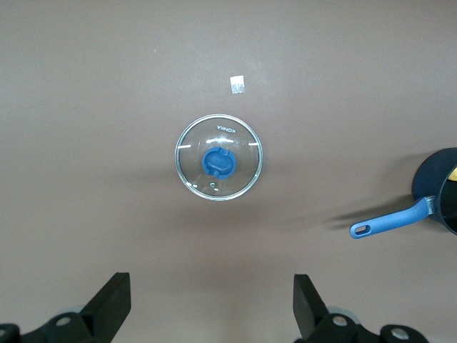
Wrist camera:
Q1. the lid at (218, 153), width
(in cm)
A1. 17.0 centimetres

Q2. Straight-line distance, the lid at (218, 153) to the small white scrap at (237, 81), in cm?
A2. 14.5 centimetres

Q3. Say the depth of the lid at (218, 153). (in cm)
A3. 50.0 centimetres

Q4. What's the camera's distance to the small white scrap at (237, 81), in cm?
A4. 52.3 centimetres

